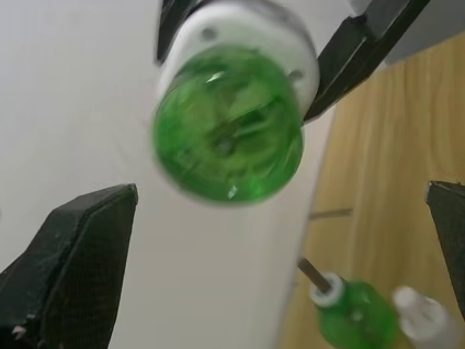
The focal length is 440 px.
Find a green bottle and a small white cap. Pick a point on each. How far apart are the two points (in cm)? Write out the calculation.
Green bottle: at (355, 318), depth ≈ 24.9 cm
Small white cap: at (329, 299), depth ≈ 25.0 cm
Difference in the image plane ≈ 1.8 cm
Depth difference = 25.0 − 24.9 = 0.1 cm
Straight-line distance = √(difference in the image plane² + depth difference²) = √(1.8² + 0.1²) = 1.8 cm
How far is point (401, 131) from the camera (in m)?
0.419
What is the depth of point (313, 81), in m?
0.143
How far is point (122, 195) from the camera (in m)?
0.092
